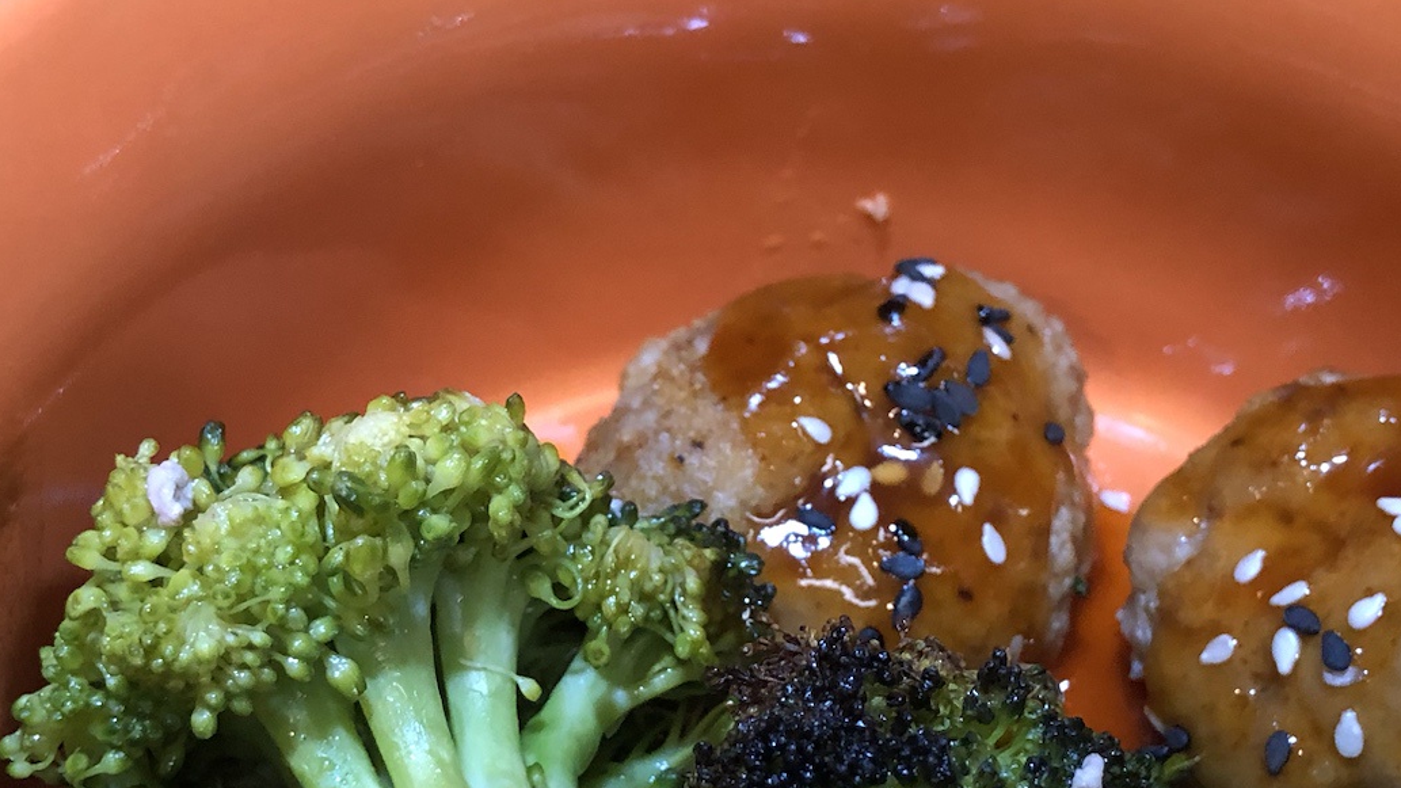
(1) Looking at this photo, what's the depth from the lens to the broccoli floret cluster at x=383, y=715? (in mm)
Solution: 179
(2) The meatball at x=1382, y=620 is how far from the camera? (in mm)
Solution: 195
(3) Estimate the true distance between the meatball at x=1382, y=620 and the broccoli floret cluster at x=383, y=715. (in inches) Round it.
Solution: 3
